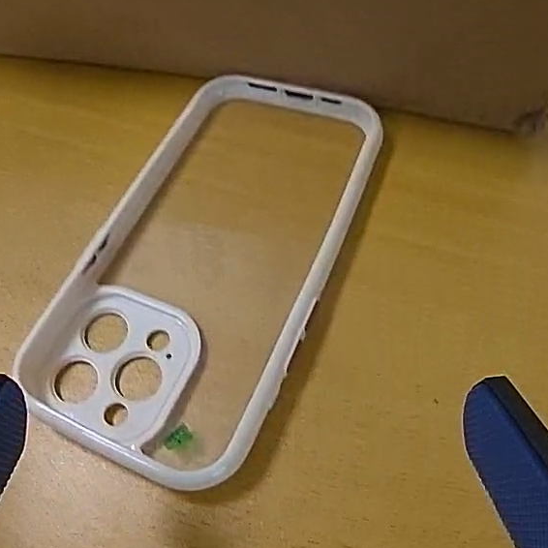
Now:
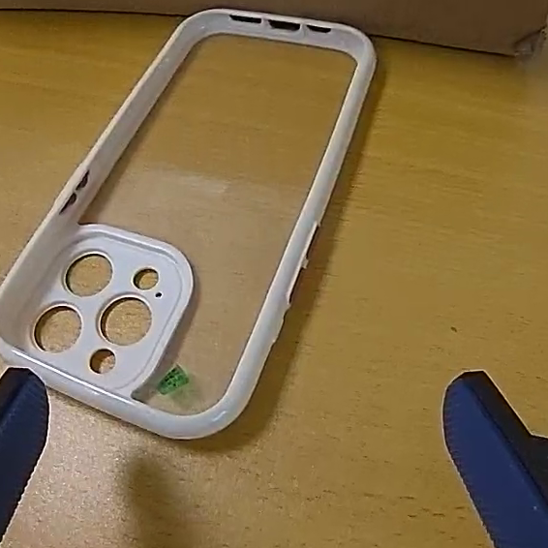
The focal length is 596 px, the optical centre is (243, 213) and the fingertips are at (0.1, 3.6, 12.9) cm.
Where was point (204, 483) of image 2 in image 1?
[202, 528]
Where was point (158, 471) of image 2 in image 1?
[161, 516]
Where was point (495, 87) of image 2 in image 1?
[494, 164]
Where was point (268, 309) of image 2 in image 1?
[268, 374]
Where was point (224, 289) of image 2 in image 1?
[228, 353]
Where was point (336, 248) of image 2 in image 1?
[334, 319]
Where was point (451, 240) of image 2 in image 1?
[440, 316]
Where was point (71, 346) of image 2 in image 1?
[87, 398]
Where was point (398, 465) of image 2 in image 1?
[374, 521]
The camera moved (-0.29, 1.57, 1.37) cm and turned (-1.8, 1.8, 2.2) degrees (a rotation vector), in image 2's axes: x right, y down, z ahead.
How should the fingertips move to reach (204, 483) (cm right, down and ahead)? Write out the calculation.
In image 1: (202, 528)
Lens distortion: too large to triangulate
Depth ≈ 12.9 cm
Right of the camera ≈ -0.9 cm
Down from the camera ≈ 6.3 cm
From the fingertips = (right, down, depth) - fingertips = (-0.9, 6.3, 12.9) - (0.1, 3.6, 12.9) = (-1.0, 2.7, 0.0) cm
Between the fingers? no
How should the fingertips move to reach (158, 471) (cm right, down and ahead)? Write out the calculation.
In image 1: (161, 516)
Lens distortion: too large to triangulate
Depth ≈ 13.2 cm
Right of the camera ≈ -2.0 cm
Down from the camera ≈ 6.2 cm
From the fingertips = (right, down, depth) - fingertips = (-2.0, 6.2, 13.2) - (0.1, 3.6, 12.9) = (-2.1, 2.6, 0.3) cm
Between the fingers? no
